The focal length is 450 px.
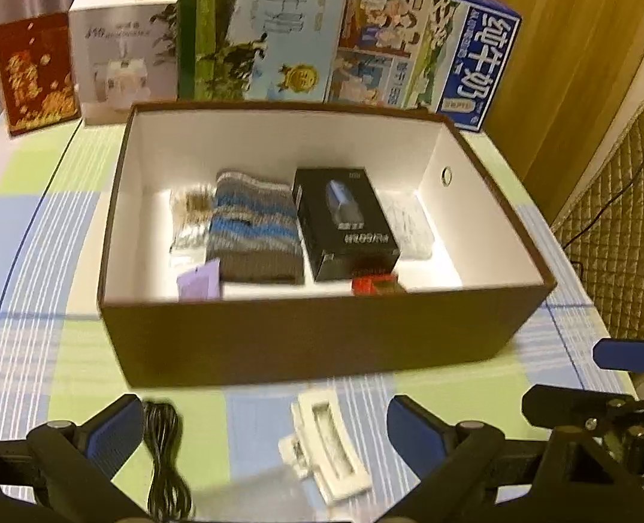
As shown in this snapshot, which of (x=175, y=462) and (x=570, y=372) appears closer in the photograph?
(x=175, y=462)

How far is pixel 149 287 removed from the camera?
39.0cm

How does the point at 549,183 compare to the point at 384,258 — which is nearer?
the point at 384,258

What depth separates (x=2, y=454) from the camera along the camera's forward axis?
71 mm

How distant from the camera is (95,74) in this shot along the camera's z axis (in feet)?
1.593

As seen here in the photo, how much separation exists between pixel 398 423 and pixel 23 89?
0.601 meters

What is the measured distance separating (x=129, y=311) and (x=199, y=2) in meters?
0.398

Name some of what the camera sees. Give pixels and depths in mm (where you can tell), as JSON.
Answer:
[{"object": "clear plastic bag", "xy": [242, 491]}, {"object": "clear plastic packet", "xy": [410, 224]}, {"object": "folded grey-and-blue striped knitted cloth", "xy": [254, 230], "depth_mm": 426}, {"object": "coiled black cable", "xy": [168, 461]}]

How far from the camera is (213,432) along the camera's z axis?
31.6 centimetres

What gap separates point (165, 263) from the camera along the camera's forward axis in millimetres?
411

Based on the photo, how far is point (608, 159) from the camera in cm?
85.0

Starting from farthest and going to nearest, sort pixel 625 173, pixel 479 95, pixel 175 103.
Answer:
pixel 625 173
pixel 479 95
pixel 175 103

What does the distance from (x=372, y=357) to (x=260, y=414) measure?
100 mm

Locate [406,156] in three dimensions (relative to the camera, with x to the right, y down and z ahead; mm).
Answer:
(101, -124, 514)

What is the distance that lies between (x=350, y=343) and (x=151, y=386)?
158mm

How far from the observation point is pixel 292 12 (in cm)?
49.4

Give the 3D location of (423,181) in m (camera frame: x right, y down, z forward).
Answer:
(0.128, -0.100, 0.546)

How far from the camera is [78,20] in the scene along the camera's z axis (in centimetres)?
42.4
